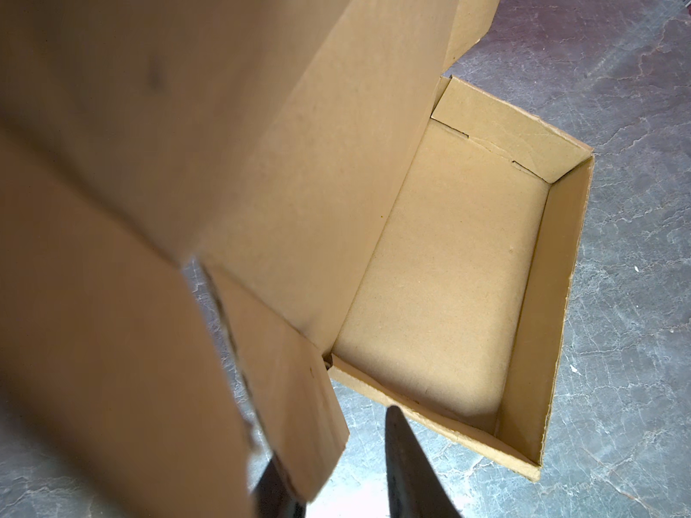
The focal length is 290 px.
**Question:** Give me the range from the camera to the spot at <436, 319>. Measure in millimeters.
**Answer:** 264mm

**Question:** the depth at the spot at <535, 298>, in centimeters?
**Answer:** 26.5cm

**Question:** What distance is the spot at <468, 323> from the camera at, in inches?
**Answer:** 10.5in

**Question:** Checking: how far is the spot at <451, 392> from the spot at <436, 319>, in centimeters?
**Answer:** 5.9cm

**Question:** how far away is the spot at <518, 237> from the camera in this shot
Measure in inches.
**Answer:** 11.6in

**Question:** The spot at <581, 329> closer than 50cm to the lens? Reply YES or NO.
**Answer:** YES

